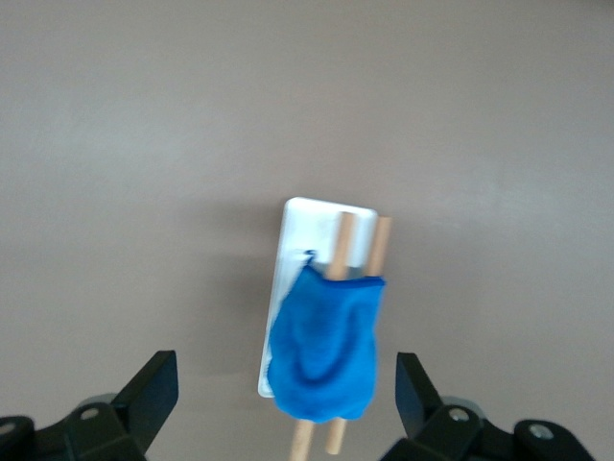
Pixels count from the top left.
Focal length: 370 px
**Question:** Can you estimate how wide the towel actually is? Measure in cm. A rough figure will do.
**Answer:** 10

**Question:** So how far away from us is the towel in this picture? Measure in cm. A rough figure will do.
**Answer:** 31

